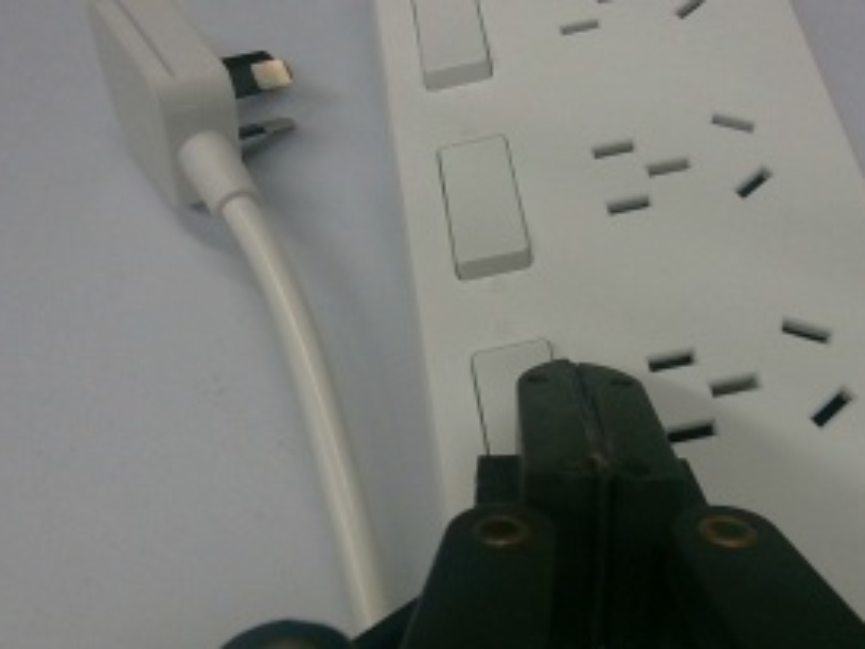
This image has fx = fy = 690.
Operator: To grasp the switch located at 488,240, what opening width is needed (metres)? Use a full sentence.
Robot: For the switch located at 488,240, the width is 0.013 m.
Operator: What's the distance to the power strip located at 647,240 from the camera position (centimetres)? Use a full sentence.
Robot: Measured from the camera, the power strip located at 647,240 is 12.4 cm away.
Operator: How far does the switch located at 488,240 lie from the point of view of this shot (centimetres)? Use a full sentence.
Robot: The distance between the lens and the switch located at 488,240 is 12.5 cm.
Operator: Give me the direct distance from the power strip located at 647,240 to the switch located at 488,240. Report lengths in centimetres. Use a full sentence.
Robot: In the real scene, the power strip located at 647,240 and the switch located at 488,240 are separated by 2.9 cm, point to point.
